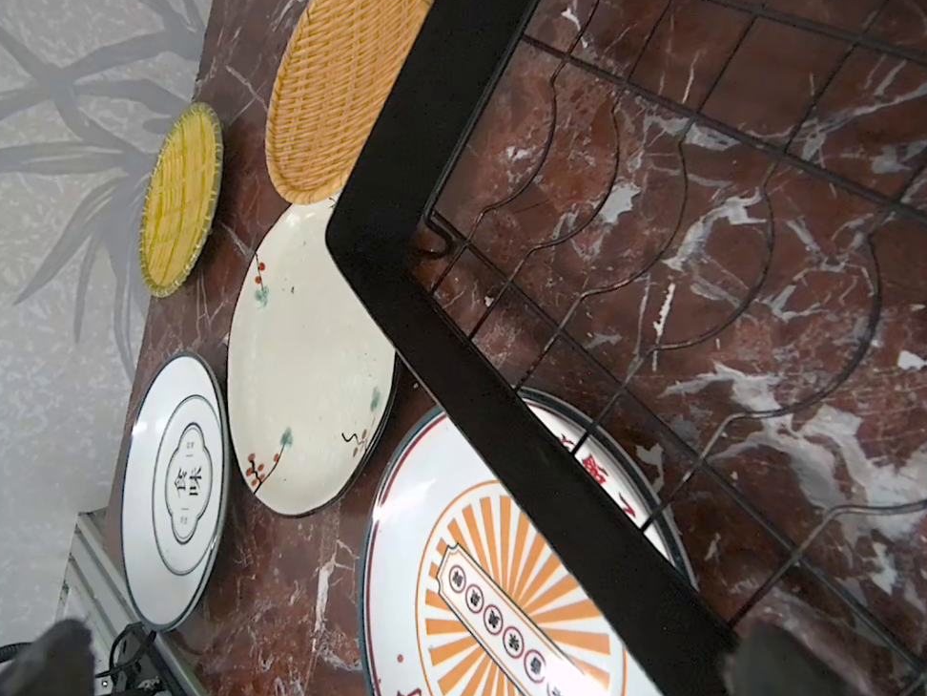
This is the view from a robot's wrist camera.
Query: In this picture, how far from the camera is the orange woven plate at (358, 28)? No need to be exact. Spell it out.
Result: Forty-five centimetres
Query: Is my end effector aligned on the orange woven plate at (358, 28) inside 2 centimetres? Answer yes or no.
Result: No
